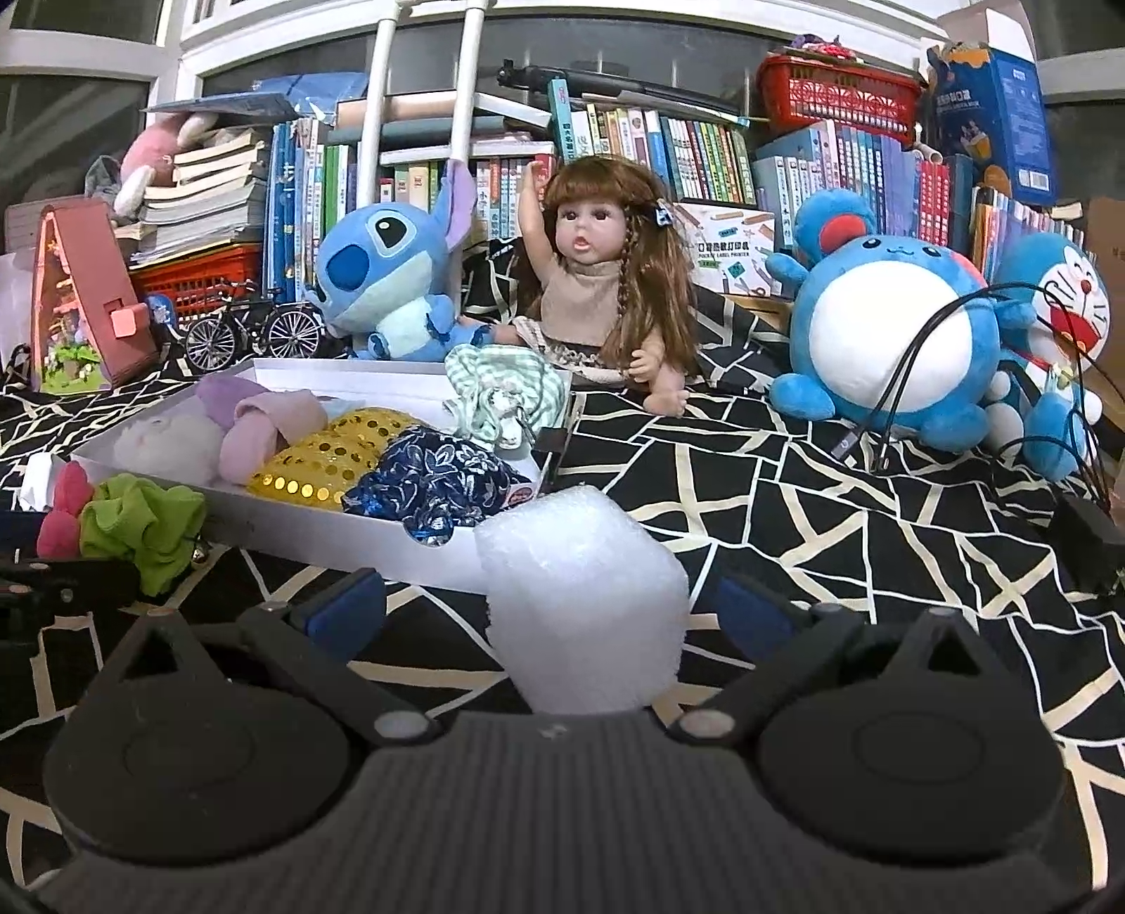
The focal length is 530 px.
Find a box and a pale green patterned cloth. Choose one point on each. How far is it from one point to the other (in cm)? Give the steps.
Box: at (728, 239), depth ≈ 52.6 cm
Pale green patterned cloth: at (510, 391), depth ≈ 32.4 cm
Offset across the image ≈ 29.5 cm
Depth offset = 52.6 - 32.4 = 20.2 cm
Total distance = sqrt(offset across the image^2 + depth offset^2) = sqrt(29.5^2 + 20.2^2) = 35.8 cm
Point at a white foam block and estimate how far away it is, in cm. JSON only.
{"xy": [588, 601], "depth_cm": 14.1}
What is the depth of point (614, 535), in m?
0.163
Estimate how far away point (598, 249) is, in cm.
43.9
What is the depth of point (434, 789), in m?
0.049
